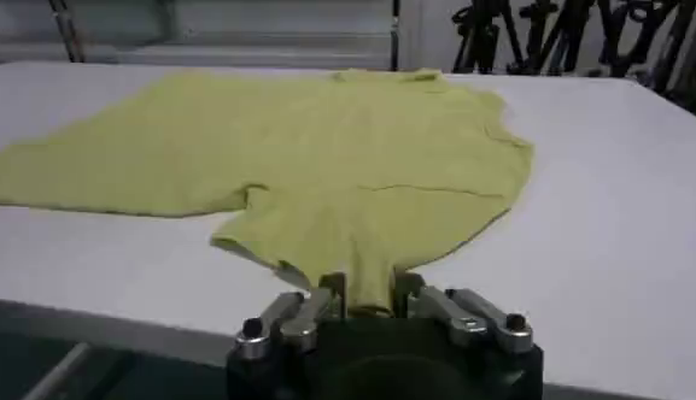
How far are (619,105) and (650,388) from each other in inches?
17.28

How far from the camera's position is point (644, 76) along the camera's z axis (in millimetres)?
1157

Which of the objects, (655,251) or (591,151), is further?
(591,151)

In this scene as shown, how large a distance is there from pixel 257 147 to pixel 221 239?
0.152 metres

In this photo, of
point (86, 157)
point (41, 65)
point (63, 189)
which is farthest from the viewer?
point (41, 65)

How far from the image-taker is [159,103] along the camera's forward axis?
53.9cm

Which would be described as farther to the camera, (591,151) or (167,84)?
(167,84)

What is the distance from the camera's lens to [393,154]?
38.1cm

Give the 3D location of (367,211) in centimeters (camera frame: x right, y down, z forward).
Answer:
(1.4, 0.8, 29.5)

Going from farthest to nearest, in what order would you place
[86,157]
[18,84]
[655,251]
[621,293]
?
[18,84] > [86,157] > [655,251] > [621,293]

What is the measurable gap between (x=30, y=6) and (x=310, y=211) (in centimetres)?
194.1

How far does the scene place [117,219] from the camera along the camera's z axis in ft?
1.010

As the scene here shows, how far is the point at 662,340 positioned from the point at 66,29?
1474 mm

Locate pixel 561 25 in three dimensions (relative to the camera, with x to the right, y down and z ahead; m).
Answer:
(0.609, -0.496, 1.110)

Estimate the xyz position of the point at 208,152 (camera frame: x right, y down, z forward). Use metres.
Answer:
(-0.138, -0.047, 0.398)

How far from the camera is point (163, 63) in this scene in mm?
1247

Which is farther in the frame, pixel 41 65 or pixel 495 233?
pixel 41 65

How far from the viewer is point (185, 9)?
1528 millimetres

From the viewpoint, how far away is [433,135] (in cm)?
42.1

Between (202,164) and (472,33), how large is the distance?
3.171 feet

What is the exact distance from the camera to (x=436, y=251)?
0.254 m

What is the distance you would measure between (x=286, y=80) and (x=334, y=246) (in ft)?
1.455

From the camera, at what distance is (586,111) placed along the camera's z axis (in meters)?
0.475
